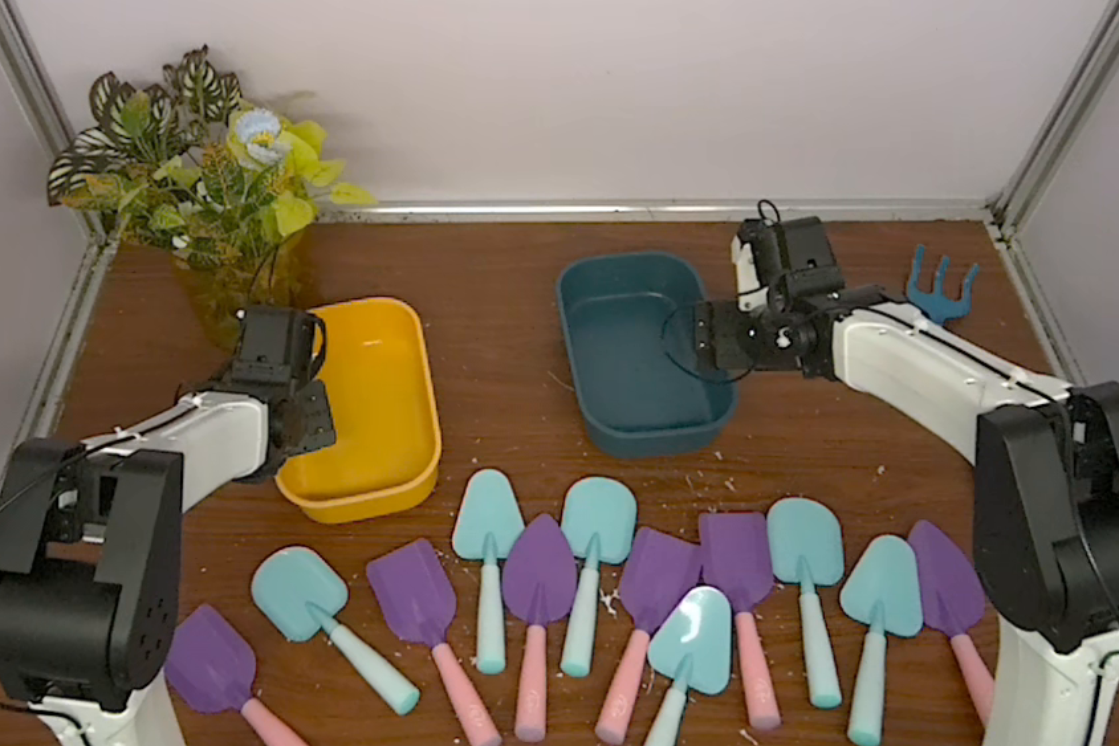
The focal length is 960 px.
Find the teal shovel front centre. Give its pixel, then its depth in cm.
(696, 620), 88.3 cm
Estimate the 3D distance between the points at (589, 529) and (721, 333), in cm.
23.3
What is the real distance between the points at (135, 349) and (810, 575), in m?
0.77
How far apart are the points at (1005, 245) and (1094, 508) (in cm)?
76.1
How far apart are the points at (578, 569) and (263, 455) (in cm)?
34.6
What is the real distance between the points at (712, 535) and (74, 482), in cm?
60.4
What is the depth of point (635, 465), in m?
1.00
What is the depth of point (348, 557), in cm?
92.1
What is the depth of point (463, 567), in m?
0.93
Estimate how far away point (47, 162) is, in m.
0.96
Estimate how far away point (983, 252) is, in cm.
119.2
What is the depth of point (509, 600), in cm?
89.9
